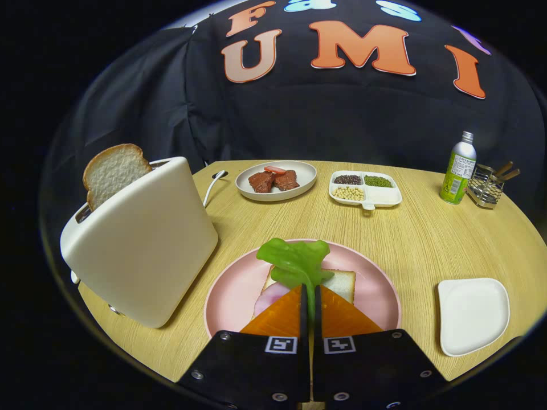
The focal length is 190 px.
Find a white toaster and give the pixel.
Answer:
(142,250)

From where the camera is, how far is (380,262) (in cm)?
22.2

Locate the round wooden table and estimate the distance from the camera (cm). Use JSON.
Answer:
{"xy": [427, 238], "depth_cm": 23.7}

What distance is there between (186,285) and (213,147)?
89.0 cm

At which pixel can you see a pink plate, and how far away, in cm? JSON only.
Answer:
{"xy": [232, 291], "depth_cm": 19.5}

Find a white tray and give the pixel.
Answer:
[472,315]

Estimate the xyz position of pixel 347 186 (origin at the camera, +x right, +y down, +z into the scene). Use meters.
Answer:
(0.170, -0.051, 0.408)

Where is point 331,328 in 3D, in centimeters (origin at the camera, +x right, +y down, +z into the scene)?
(2.6, 7.5, 7.4)

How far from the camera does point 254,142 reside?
32.66 inches

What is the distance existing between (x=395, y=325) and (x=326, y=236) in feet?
0.650

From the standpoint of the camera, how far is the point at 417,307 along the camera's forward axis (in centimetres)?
14.0

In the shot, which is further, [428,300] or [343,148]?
[343,148]

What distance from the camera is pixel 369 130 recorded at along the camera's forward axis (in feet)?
1.857

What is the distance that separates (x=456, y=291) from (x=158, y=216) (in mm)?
381

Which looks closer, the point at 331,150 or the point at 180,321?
the point at 180,321

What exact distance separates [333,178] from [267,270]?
1.118ft

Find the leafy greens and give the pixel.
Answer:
[296,261]

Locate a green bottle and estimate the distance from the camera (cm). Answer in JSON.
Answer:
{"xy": [458, 169], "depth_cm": 25.6}

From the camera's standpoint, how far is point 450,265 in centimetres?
17.2

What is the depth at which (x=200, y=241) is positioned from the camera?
0.246 m

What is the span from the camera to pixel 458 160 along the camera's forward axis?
249 mm

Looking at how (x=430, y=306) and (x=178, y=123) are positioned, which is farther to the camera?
(x=178, y=123)

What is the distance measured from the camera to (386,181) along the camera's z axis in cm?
41.3
